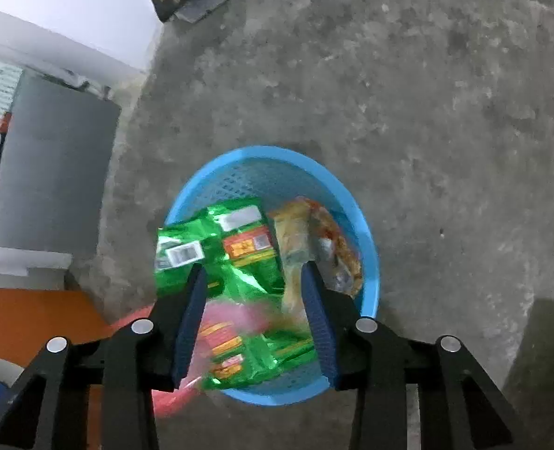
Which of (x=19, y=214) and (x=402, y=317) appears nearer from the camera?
(x=402, y=317)

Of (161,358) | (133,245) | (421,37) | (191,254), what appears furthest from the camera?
(133,245)

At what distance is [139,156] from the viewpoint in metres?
0.766

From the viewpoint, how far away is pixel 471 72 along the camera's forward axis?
337 mm

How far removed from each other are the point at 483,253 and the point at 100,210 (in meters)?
1.067

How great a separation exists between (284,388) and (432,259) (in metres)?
0.277

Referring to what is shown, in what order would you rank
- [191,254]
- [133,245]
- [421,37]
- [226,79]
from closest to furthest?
[191,254]
[421,37]
[226,79]
[133,245]

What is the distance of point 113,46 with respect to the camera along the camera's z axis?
69.2 cm

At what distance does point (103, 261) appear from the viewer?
0.843 metres

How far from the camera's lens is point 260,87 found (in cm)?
55.3

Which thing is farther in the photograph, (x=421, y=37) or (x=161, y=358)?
(x=421, y=37)

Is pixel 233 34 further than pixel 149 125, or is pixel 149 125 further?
pixel 149 125

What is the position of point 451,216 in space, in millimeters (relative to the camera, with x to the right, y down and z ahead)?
(257, -7, 362)

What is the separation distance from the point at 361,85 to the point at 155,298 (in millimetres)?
681

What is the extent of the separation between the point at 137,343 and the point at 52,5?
1011 mm

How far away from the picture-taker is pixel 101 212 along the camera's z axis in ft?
2.858

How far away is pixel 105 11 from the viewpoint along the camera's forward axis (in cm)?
61.5

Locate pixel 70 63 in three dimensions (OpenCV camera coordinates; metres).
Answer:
(-0.714, -0.547, 0.673)

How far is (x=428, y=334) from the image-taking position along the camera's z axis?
1.201 ft

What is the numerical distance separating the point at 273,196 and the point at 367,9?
446 mm

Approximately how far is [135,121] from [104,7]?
0.442 metres

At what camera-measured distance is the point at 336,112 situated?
0.464 meters

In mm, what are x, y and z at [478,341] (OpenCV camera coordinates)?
(306, 183, 324)
